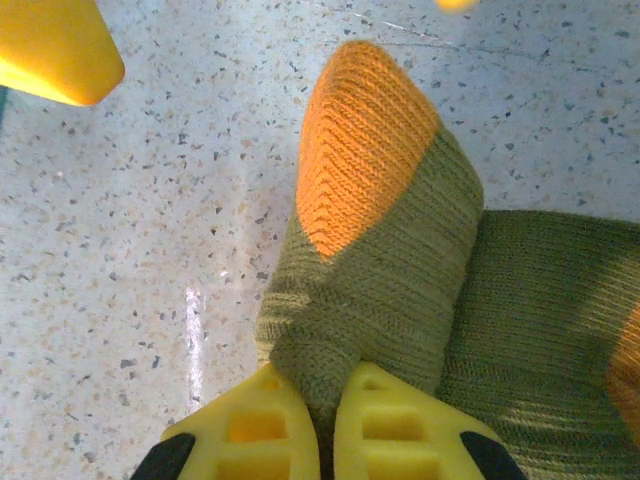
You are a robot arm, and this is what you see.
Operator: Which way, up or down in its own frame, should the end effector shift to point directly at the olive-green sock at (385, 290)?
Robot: up
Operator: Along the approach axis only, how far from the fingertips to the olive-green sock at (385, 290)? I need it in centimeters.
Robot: approximately 1.1cm
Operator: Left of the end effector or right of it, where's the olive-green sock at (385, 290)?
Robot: right
